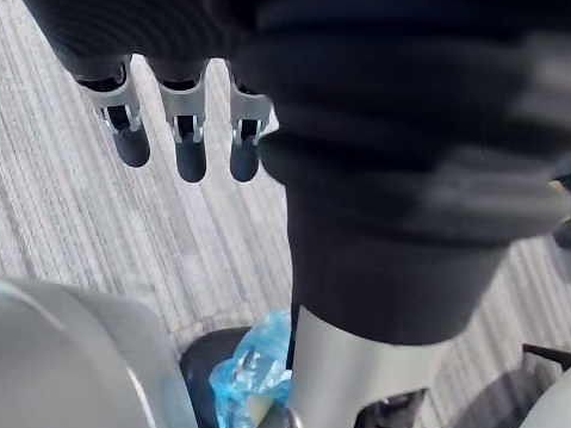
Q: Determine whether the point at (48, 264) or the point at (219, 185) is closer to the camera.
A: The point at (48, 264)
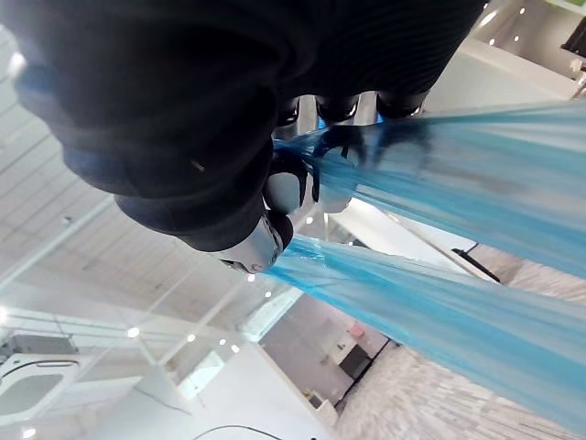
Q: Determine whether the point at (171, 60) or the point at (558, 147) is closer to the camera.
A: The point at (171, 60)
